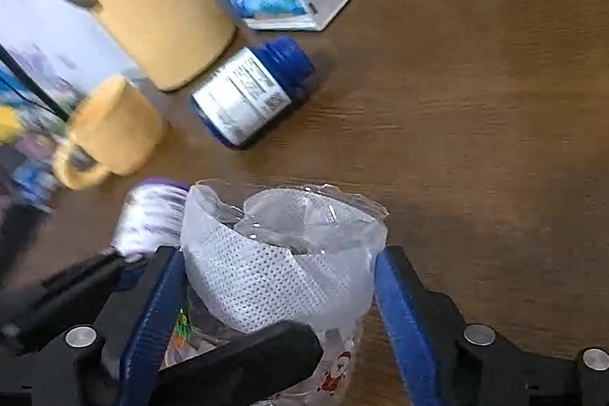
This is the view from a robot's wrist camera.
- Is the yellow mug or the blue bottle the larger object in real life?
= yellow mug
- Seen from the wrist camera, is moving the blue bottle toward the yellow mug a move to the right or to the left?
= left
